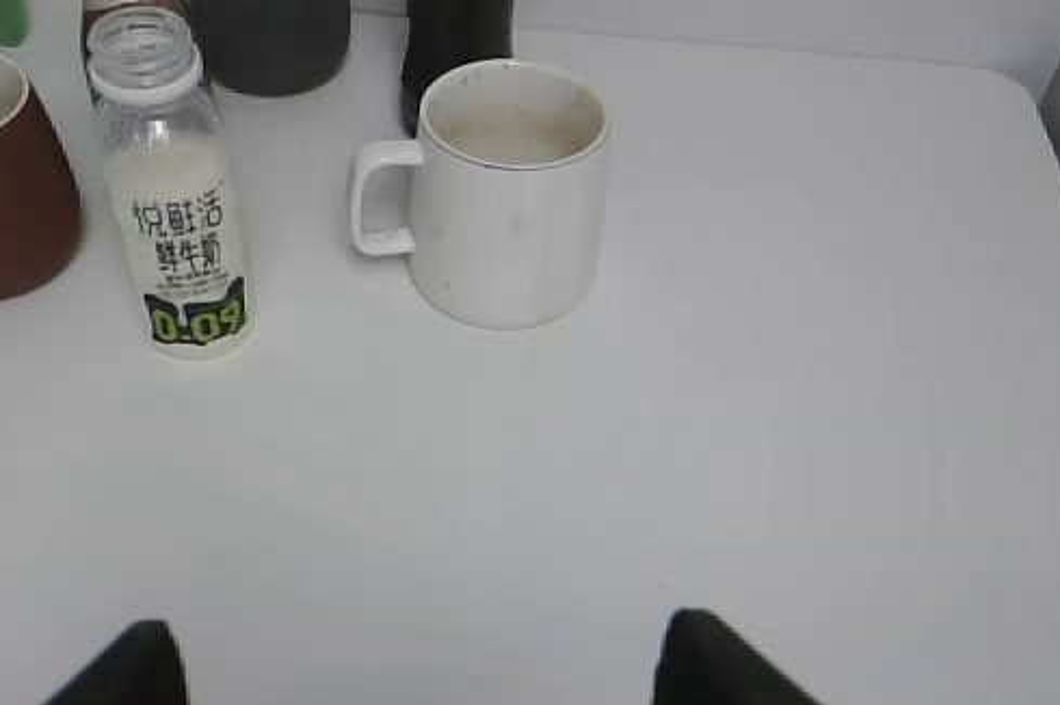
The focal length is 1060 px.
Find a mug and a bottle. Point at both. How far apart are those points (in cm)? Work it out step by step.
Mug: pixel (502, 195), depth ≈ 43.4 cm
Bottle: pixel (169, 193), depth ≈ 40.0 cm
Difference in the image plane ≈ 12.8 cm
Depth difference = 43.4 - 40.0 = 3.4 cm
Total distance = √(difference in the image plane² + depth difference²) = √(12.8² + 3.4²) = 13.2 cm
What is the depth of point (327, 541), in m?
0.409
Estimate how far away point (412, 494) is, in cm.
42.5
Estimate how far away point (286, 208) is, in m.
0.536
